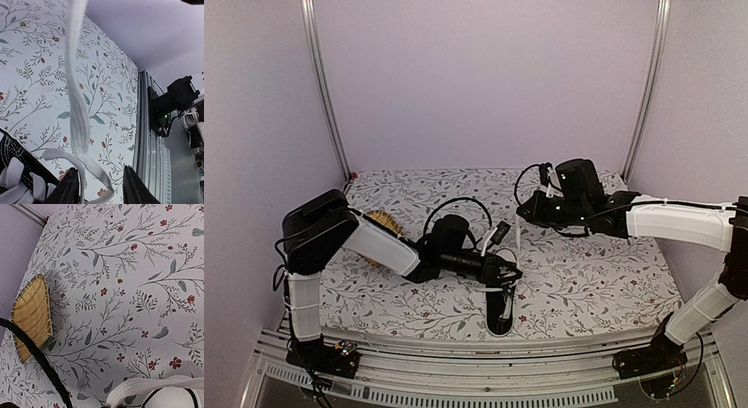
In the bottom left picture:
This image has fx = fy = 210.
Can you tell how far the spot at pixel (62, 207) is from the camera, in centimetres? approximately 68.8 cm
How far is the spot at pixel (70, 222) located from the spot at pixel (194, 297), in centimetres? approximately 45.9 cm
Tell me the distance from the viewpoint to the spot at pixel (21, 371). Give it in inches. approximately 19.8 in
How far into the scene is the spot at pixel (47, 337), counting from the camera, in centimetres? approximately 42.8 cm
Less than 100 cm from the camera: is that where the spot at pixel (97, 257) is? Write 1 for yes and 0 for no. 1
